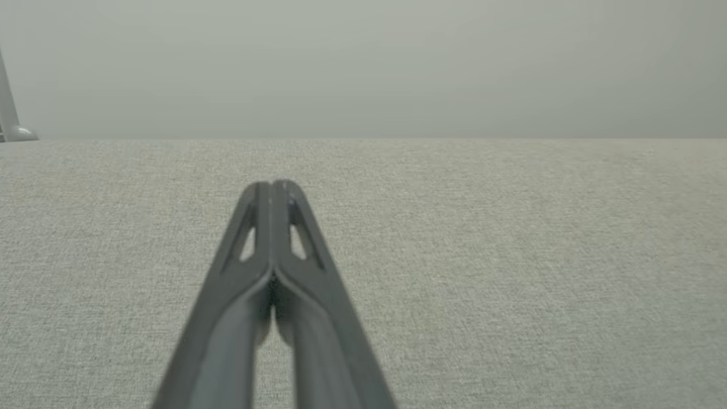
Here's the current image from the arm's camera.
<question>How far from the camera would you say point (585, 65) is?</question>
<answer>74.5 cm</answer>
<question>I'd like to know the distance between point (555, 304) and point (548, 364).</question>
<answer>4.6 cm</answer>
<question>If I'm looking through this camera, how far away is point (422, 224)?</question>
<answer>36.7 cm</answer>
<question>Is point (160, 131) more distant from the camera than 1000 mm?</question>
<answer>no</answer>
